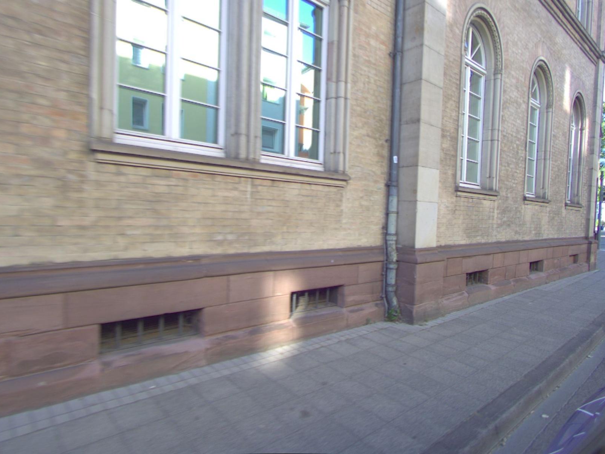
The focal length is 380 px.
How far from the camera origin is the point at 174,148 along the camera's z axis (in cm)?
309

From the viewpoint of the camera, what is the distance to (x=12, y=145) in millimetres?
2380

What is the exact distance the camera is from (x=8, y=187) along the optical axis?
2.37 meters

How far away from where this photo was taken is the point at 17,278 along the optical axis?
2.39 meters

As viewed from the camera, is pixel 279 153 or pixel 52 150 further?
pixel 279 153

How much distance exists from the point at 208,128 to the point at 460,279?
4247mm

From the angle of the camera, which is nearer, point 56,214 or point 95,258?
point 56,214

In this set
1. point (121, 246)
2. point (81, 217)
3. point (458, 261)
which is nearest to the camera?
point (81, 217)

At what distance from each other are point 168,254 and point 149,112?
1.28 meters

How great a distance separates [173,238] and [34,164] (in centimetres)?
111

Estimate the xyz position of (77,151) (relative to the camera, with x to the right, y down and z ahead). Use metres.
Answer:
(-1.62, -0.52, 2.63)

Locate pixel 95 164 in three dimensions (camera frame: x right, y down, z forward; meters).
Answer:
(-1.53, -0.44, 2.71)

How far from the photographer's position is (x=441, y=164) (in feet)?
17.2

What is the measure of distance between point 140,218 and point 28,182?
0.79 metres

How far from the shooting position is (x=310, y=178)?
4142mm

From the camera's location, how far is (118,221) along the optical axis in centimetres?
284

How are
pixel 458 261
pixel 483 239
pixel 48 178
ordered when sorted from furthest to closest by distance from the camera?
pixel 483 239
pixel 458 261
pixel 48 178

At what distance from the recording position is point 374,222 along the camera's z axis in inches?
195

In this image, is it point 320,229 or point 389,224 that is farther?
point 389,224

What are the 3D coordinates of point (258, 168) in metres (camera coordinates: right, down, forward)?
(-0.43, -0.56, 3.65)

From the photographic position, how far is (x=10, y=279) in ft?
7.73

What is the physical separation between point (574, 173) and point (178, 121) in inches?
441

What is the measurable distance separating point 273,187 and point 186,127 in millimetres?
1018
